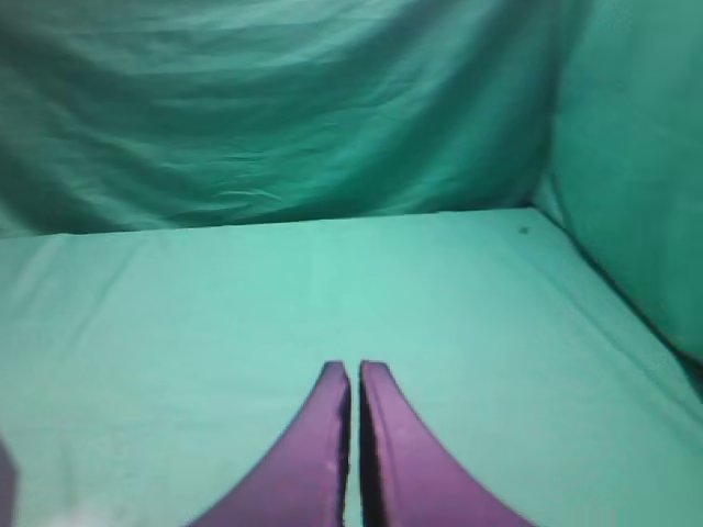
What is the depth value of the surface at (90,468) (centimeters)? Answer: It's about 40.3 cm away.
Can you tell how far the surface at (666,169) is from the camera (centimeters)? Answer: Approximately 44.9 cm.
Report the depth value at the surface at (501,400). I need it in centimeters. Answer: Its depth is about 43.0 cm.
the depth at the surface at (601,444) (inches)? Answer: The depth is 15.3 in.
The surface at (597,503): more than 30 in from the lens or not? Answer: no
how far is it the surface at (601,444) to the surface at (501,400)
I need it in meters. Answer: Close to 0.075 m.
